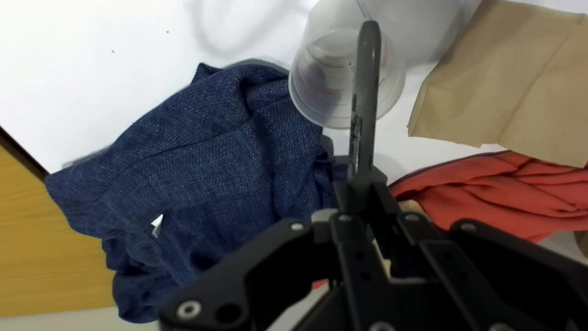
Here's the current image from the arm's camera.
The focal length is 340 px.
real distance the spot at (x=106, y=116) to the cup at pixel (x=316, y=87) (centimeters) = 31.0
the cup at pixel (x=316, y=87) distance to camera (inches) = 12.1
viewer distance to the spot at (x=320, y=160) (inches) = 16.9
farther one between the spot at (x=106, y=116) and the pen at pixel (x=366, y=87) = spot at (x=106, y=116)
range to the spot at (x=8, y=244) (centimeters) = 71.7
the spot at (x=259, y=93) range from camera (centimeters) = 36.5
